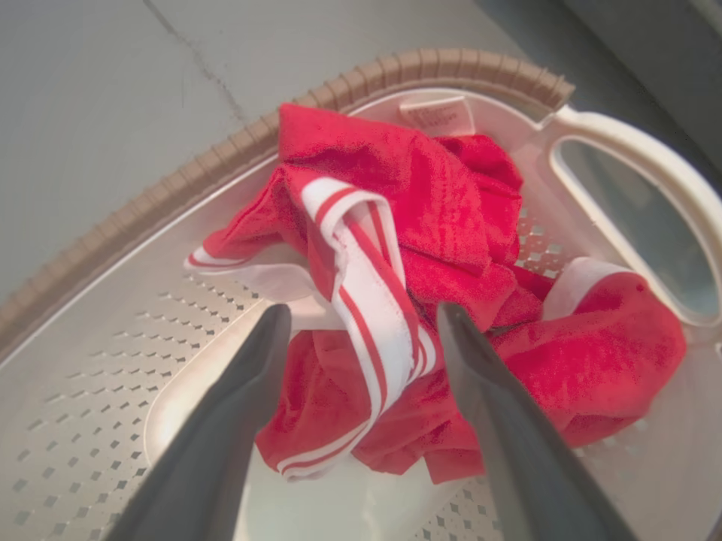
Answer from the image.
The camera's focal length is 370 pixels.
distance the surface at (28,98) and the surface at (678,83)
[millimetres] 483
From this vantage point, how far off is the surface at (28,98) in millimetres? 304
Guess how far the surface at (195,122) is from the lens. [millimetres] 313
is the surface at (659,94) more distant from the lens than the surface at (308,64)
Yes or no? No.
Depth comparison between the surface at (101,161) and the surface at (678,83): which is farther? surface at (101,161)
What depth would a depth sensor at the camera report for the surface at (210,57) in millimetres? 313
